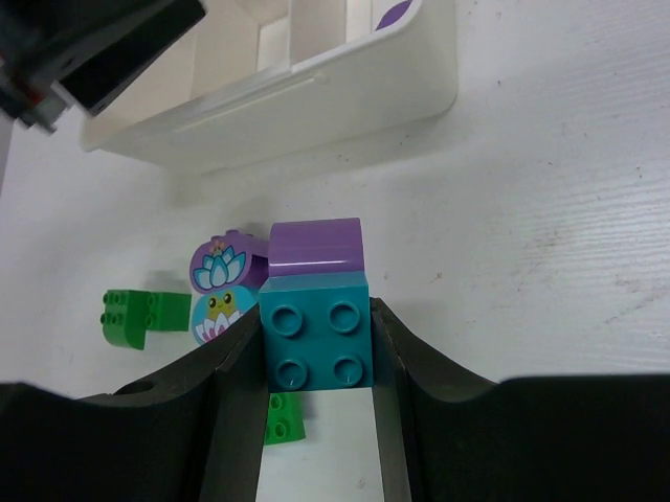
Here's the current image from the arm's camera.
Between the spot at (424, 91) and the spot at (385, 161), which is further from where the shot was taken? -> spot at (385, 161)
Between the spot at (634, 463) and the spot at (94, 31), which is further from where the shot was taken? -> spot at (94, 31)
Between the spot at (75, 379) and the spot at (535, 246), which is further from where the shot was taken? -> spot at (75, 379)
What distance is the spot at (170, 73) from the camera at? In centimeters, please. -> 36.3
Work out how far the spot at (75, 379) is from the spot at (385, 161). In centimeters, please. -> 39.4
